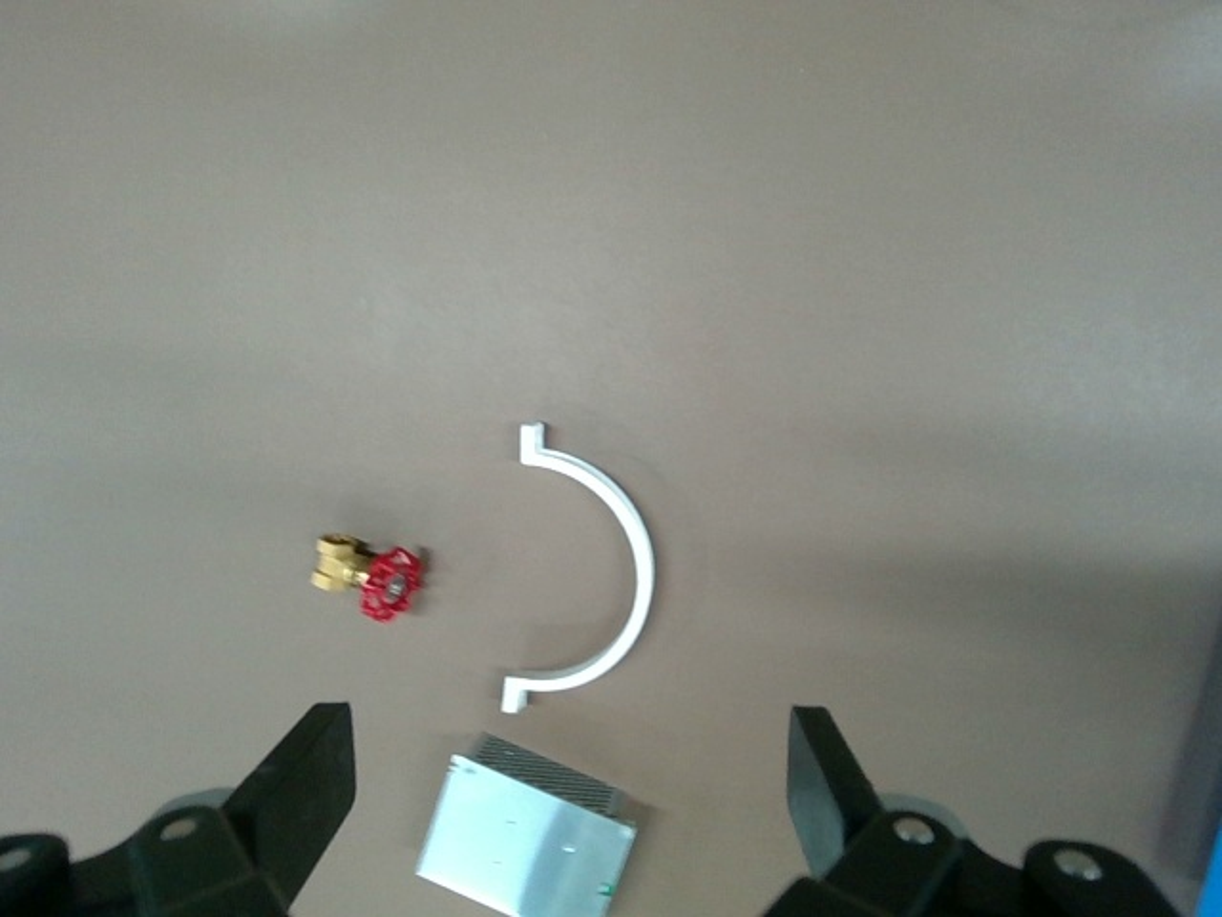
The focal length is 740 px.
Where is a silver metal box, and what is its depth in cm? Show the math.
Position in the image: (527, 835)
Opposite edges: (440, 800), (620, 875)
Size in the image = sqrt((620 - 440)^2 + (875 - 800)^2) = 195 px
Physical size: about 13.1 cm
Depth = focal length * physical size / size in the image = 740 * 13.1 / 195 = 49.7 cm
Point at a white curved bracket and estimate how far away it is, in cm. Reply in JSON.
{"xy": [537, 457], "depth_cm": 48.0}
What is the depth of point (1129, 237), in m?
0.433
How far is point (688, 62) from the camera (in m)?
0.459
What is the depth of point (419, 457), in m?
0.516
